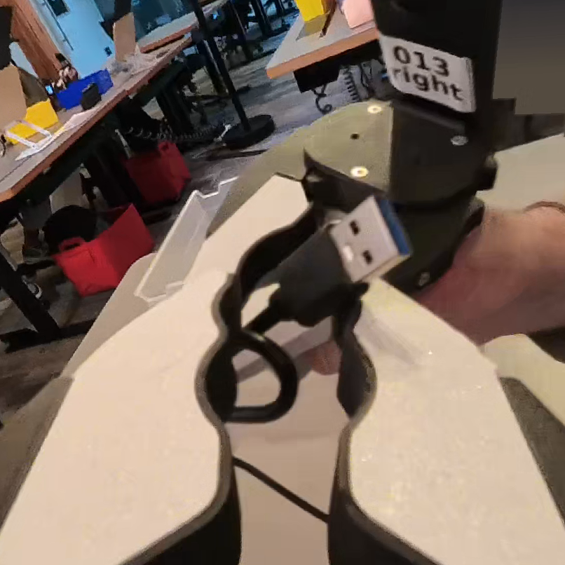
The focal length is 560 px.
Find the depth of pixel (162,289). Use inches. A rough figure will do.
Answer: About 22in.
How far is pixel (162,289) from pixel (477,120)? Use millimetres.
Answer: About 389mm.
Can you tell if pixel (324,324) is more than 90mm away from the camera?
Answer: Yes.
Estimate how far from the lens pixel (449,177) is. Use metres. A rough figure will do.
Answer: About 0.21m.
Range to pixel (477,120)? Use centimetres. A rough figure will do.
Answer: About 22cm.
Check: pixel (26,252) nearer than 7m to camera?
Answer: Yes.
